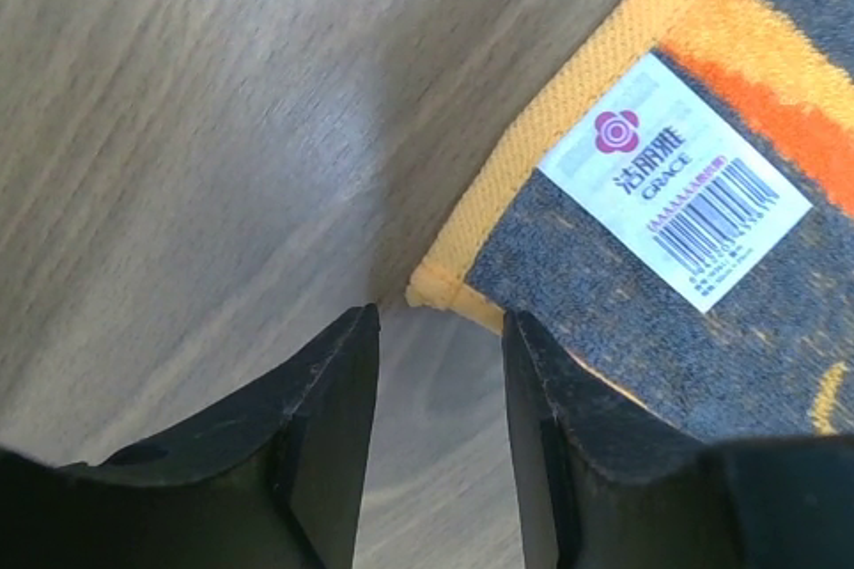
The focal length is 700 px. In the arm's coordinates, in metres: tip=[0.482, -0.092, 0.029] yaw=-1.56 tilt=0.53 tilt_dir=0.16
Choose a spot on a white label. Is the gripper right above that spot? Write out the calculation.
White label: pixel (651, 163)
Going straight down, the gripper lands at: (442, 308)
Offset right in the image ≈ 0.042 m
Offset up in the image ≈ 0.034 m
Image right, in the arm's axes = (cos(yaw), sin(yaw)) = (cos(-1.56), sin(-1.56)) = (0.011, -1.000)
Image up, in the arm's axes = (-sin(yaw), cos(yaw)) = (1.000, 0.011)
Move = offset right × image right + offset up × image up = 0.042 × (0.011, -1.000) + 0.034 × (1.000, 0.011) = (0.034, -0.042) m
New position = tip + move = (0.482, -0.092) + (0.034, -0.042) = (0.516, -0.134) m
Length of the move = √(0.034² + (-0.042)²) = 0.054 m
Lined up (within 0.02 m)? 0.054 ≥ 0.02, so no
